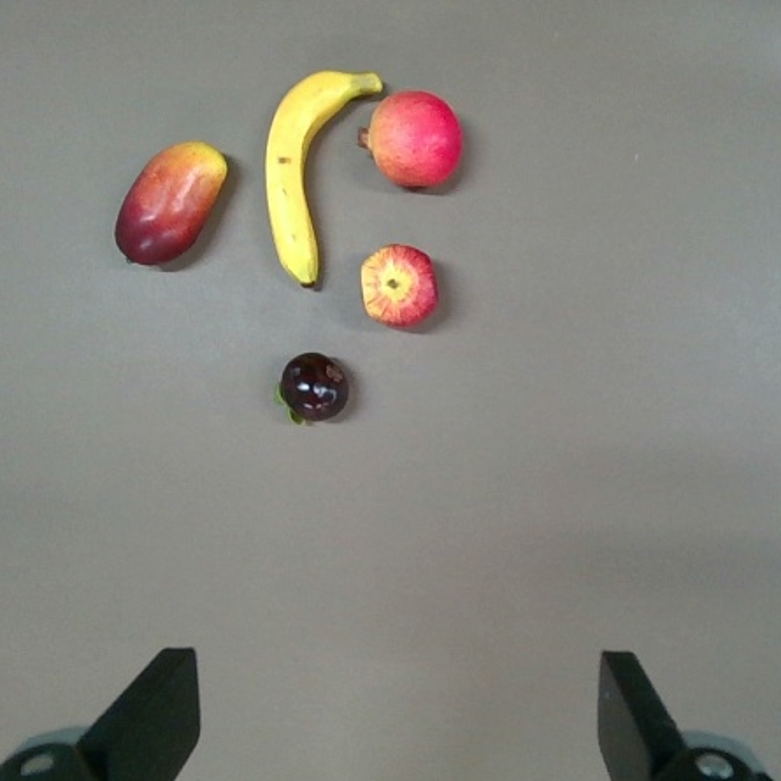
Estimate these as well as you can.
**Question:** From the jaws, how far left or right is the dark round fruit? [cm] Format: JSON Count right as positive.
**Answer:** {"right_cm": -10.0}

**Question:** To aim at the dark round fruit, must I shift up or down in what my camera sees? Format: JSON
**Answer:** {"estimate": "up"}

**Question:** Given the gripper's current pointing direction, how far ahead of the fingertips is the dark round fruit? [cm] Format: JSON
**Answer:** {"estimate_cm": 43.0}

